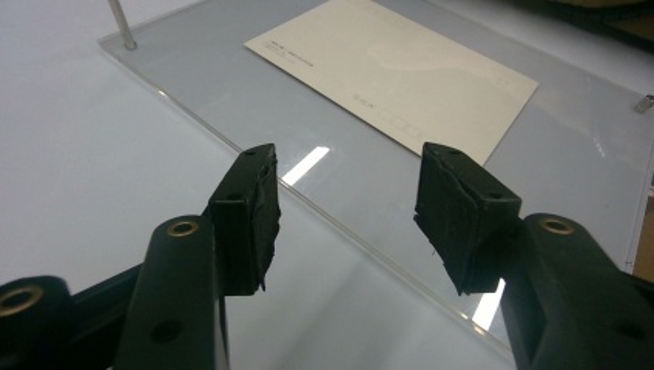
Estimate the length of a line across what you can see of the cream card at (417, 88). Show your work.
Real size ≈ 18.7 cm
Edges: (283, 23), (505, 131)
Size in pixels = √((505 - 283)² + (131 - 23)²) = 247 px
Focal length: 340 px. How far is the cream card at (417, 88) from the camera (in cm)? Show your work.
Distance from the camera = focal length × real size / size in pixels = 340 × 18.7 / 247 = 25.7 cm
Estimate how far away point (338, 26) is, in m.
0.28
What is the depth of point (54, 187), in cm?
16.2
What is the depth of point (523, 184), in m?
0.20
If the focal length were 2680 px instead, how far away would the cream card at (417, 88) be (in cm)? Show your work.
Distance from the camera = focal length × real size / size in pixels = 2680 × 18.7 / 247 = 202.9 cm
